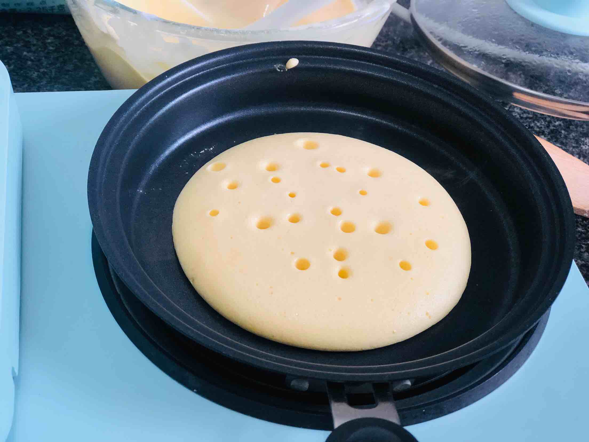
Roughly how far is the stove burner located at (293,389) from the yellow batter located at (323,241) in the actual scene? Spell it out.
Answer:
eight centimetres
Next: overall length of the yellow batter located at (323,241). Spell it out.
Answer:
fifteen centimetres
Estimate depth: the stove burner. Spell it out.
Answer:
thirty-five centimetres
